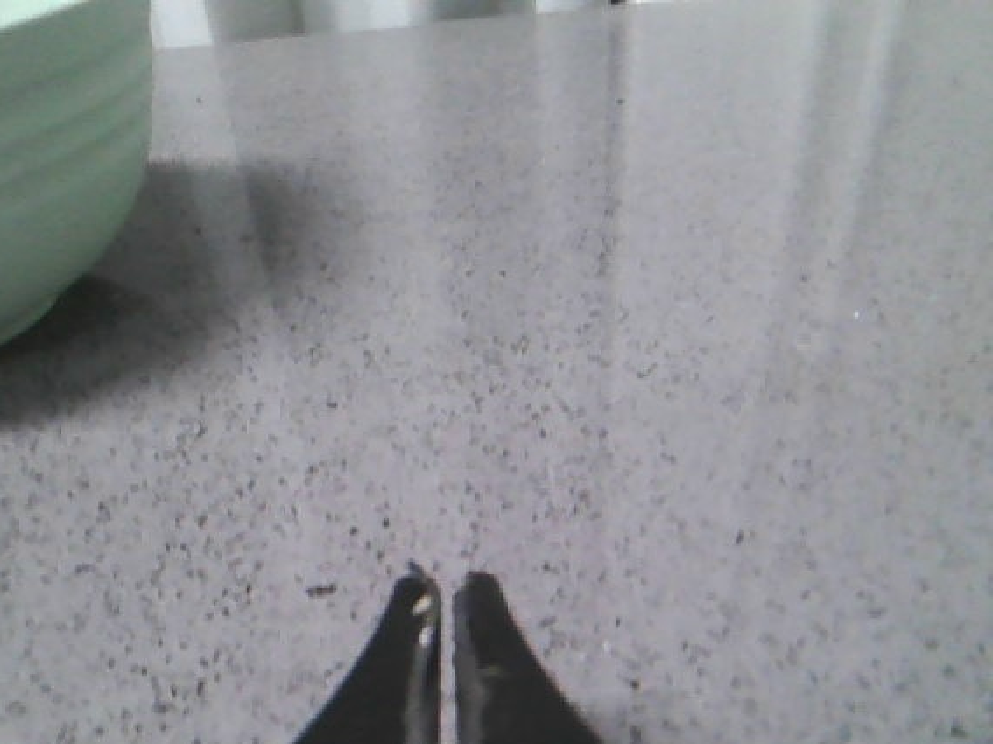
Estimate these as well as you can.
The bowl at pixel (14, 104): offset from the fingertips, in the hand frame? [mm] Digits only. Use signs: + is right and down and forward.
Answer: (-98, -65, +115)
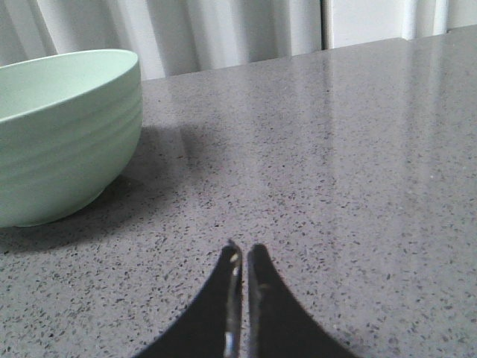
The bowl at pixel (71, 106): offset from the fingertips, in the hand frame? [mm] Digits only. Positive means right and down and forward.
Answer: (-96, -32, +112)
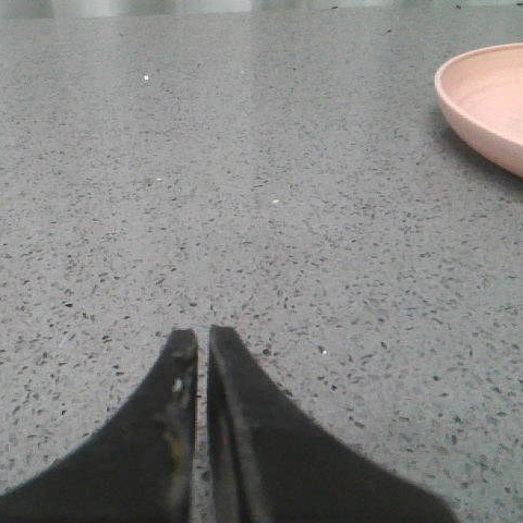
The plate at pixel (489, 87): offset from the fingertips, in the hand frame? [mm] Digits only. Use signs: + is right and down and forward.
Answer: (+190, -41, +259)
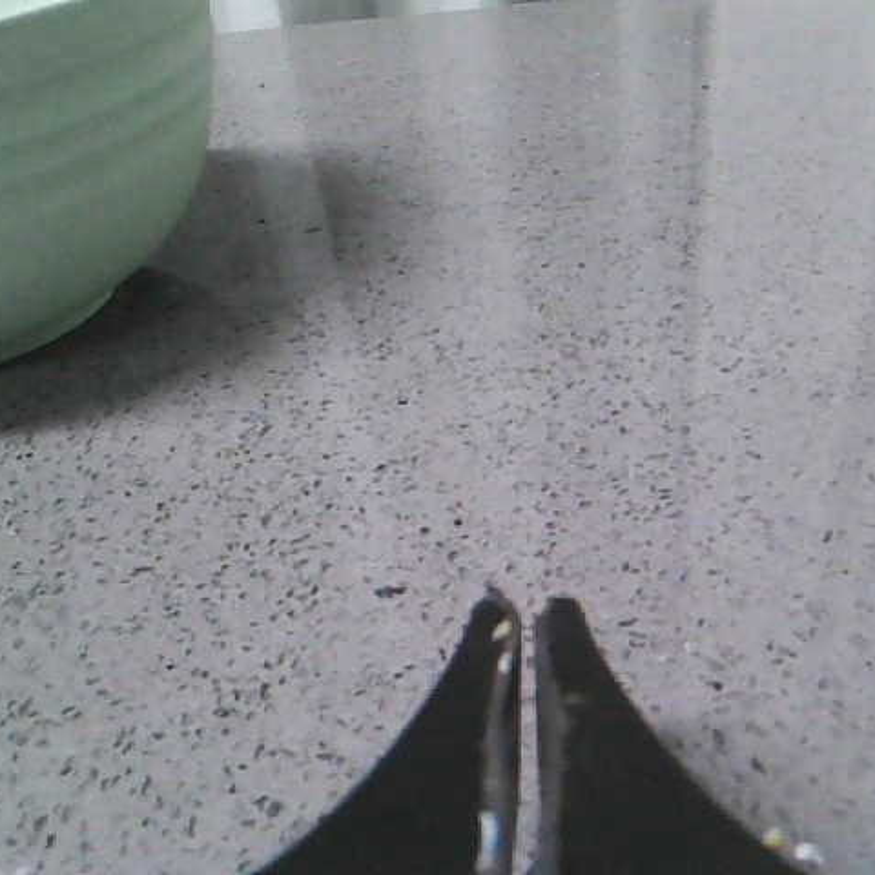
The bowl at pixel (68, 104): offset from the fingertips, in the hand frame? [mm] Digits only. Use signs: + is right and down and forward.
Answer: (-99, -66, +115)
